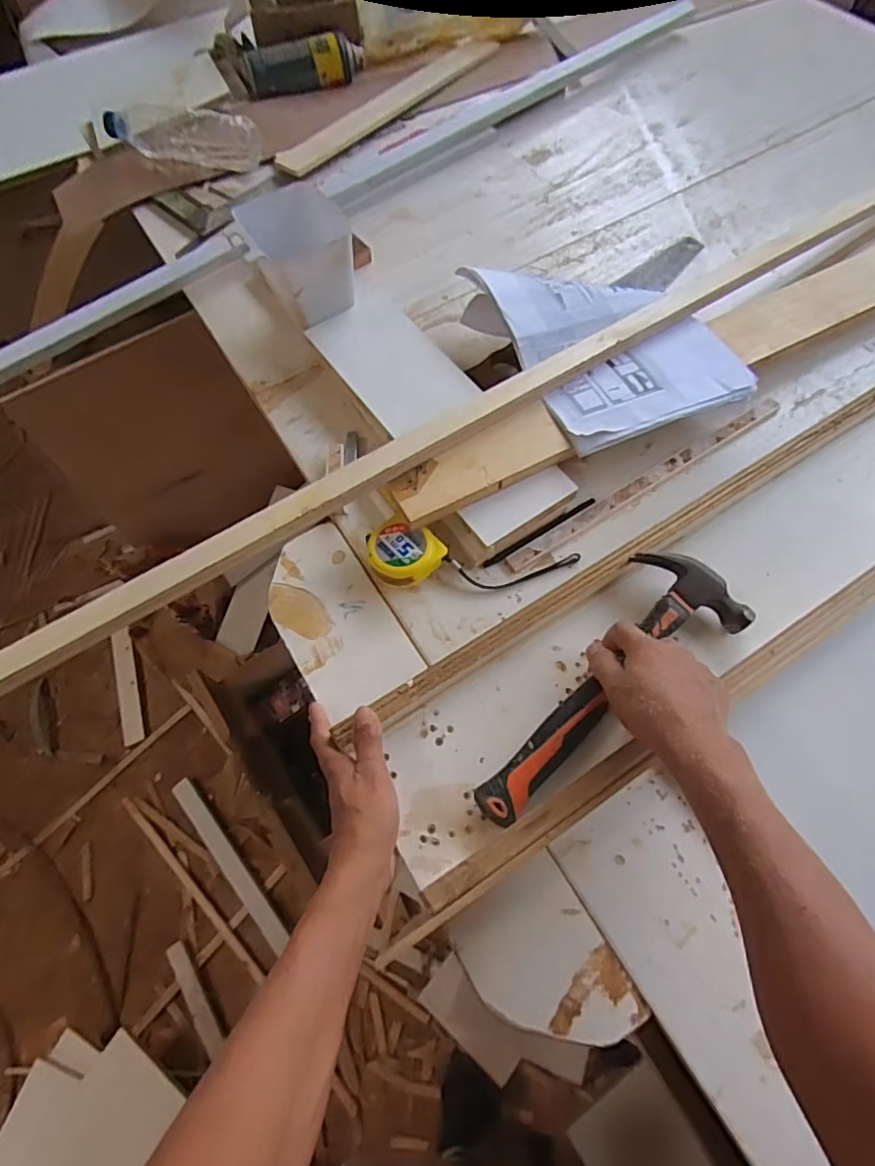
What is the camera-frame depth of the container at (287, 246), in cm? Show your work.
Edges: (274, 190), (339, 315)
Actual size across the view ~ 16.1 cm
Apparent size = sqrt((339 - 274)**2 + (315 - 190)**2) = 141 px
Focal length ~ 570 px
Depth = focal length * actual size / apparent size = 570 * 16.1 / 141 = 65.1 cm
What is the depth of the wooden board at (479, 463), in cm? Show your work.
Edges: (399, 511), (557, 426)
Actual size across the view ~ 17.2 cm
Apparent size = sqrt((557 - 399)**2 + (511 - 426)**2) = 179 px
Depth = focal length * actual size / apparent size = 570 * 17.2 / 179 = 54.8 cm
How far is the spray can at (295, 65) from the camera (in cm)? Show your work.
Edges: (246, 77), (361, 54)
Actual size across the view ~ 18.6 cm
Apparent size = sqrt((361 - 246)**2 + (77 - 54)**2) = 117 px
Depth = focal length * actual size / apparent size = 570 * 18.6 / 117 = 90.6 cm
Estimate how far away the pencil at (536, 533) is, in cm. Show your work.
Edges: (482, 568), (594, 498)
Actual size across the view ~ 13.2 cm
Apparent size = sqrt((594 - 482)**2 + (568 - 498)**2) = 132 px
Depth = focal length * actual size / apparent size = 570 * 13.2 / 132 = 57.0 cm
